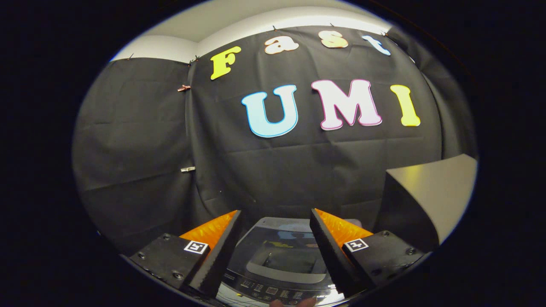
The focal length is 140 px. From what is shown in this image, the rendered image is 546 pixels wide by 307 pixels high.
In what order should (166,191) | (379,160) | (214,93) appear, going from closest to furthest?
(379,160) < (166,191) < (214,93)

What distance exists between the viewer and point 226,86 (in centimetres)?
75.1

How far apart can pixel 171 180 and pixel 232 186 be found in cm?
42.5

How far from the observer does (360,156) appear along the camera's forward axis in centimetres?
62.8

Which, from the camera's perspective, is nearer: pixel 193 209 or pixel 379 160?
pixel 379 160

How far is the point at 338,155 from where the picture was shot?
659mm

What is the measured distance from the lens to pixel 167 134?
70.4cm

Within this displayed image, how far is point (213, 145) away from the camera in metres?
0.829

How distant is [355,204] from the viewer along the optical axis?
645 millimetres

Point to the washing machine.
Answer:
(279, 260)

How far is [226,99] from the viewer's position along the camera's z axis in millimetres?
764

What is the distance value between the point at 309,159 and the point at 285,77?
0.550 m

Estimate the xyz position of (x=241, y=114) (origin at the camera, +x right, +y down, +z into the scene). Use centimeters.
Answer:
(-20.7, -30.0, 75.7)

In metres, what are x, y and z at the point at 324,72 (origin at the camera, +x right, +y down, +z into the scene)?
(0.269, -0.565, 0.608)

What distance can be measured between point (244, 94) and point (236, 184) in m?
0.638

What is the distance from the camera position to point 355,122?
618 mm

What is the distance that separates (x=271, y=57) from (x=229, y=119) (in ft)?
1.789

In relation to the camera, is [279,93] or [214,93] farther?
[214,93]
